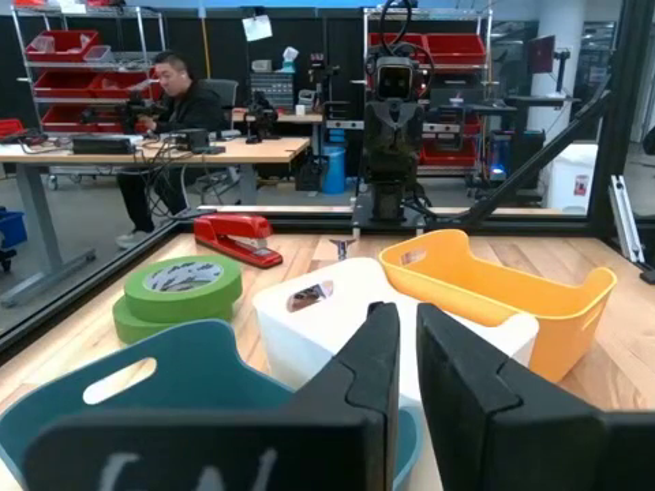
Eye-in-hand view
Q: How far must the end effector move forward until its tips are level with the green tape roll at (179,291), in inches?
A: 12.2 inches.
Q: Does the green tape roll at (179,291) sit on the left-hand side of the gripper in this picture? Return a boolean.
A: True
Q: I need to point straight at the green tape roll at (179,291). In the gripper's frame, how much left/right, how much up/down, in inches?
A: Left by 8.1 inches, down by 5.4 inches.
